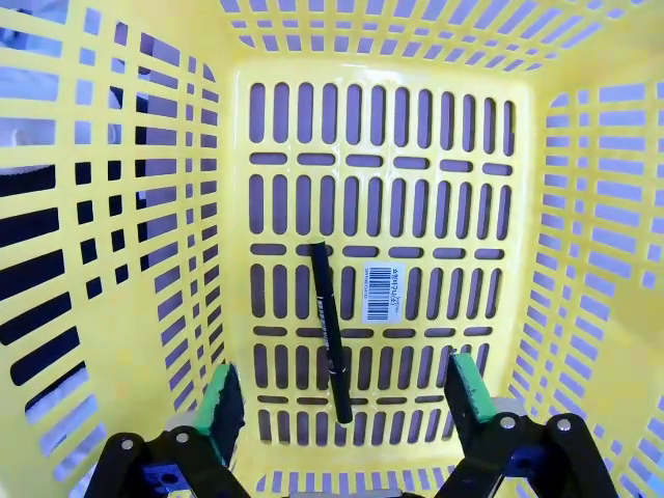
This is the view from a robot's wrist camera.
Operator: Not the length, the width: how wide is the white barcode label at (380, 295)?
Robot: 1.0in
Operator: how far is it the pen at (329, 330) to the white barcode label at (380, 295)
Robot: 1.5in
Operator: For this image, determine the depth of the pen at (329, 330).
Robot: 8.7in
Operator: In this picture, how far from the camera is the white barcode label at (380, 295)?
Robot: 9.0in
